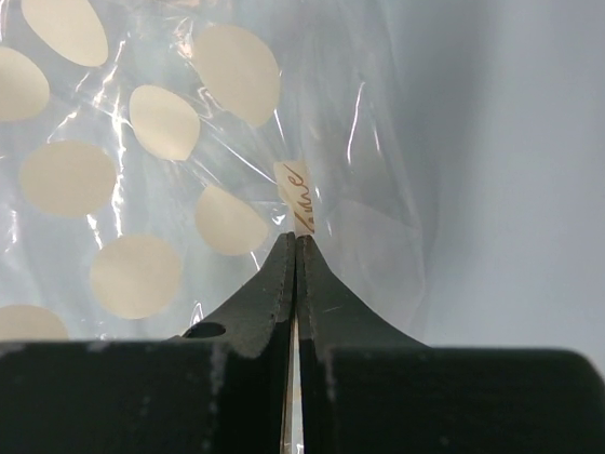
What's the camera-distance offset of point 85,183 beyond point 500,47? [cm] Answer in a sentence.
Point 85,183 is more remote from the camera than point 500,47 by 2.9 cm.
How far is point 152,318 from me, looking through this camera? [cm] Tell me briefly.
Point 152,318 is at a depth of 18.6 cm.
Check whether the distance from the camera to point 223,149 is below 10 cm. (yes/no)
No.
Nearer to camera: point 273,108, or point 150,402? Answer in a sentence.
When point 273,108 and point 150,402 are compared by distance to the camera, the closer is point 150,402.
Depth reading at point 560,13? [cm] Tell me briefly.
The camera sees point 560,13 at a depth of 14.7 cm.
